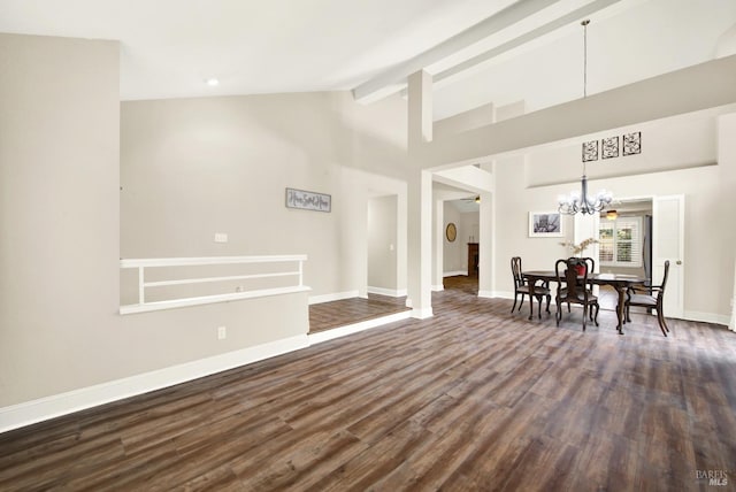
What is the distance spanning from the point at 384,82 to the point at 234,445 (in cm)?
559

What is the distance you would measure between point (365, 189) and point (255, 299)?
3.71m

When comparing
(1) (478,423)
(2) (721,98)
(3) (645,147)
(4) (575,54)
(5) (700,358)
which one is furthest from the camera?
(3) (645,147)

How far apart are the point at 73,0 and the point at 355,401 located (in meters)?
3.35

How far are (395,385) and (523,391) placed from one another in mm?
1113

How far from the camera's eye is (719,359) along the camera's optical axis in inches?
132

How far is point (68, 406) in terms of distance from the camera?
2248 millimetres

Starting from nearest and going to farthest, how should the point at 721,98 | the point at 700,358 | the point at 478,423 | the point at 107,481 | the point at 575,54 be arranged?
the point at 107,481
the point at 478,423
the point at 721,98
the point at 700,358
the point at 575,54

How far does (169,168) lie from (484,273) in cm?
671

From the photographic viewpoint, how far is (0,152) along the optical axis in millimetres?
2029

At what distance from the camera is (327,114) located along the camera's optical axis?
5.64 meters

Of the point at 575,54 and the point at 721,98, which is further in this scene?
the point at 575,54

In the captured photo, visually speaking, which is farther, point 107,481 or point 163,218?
point 163,218

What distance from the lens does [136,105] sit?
145 inches

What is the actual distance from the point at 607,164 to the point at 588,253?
1851mm

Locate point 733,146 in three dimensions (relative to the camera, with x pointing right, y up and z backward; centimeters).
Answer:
(579, 158, -473)

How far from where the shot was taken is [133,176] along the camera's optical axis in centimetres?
368

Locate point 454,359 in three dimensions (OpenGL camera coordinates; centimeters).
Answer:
(96, -125, -330)

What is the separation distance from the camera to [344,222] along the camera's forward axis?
593 centimetres

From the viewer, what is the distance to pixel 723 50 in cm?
416

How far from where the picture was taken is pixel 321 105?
5.55 metres

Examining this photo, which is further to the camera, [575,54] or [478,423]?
[575,54]

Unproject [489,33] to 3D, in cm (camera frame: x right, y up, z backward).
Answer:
(158, 277, -389)
